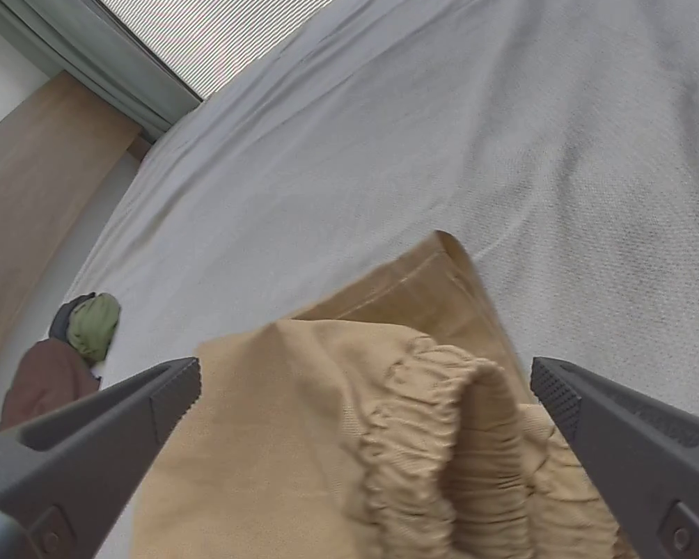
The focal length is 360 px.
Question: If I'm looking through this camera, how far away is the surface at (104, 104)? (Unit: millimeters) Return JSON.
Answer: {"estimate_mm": 1099}

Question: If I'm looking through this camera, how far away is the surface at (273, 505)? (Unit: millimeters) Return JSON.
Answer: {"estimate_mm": 156}

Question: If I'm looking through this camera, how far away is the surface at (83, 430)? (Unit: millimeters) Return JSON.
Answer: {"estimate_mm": 57}

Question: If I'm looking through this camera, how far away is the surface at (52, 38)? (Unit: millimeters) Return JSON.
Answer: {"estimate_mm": 843}

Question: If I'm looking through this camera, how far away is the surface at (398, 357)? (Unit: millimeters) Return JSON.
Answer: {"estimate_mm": 122}

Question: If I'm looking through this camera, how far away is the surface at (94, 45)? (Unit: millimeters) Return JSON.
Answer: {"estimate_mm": 891}

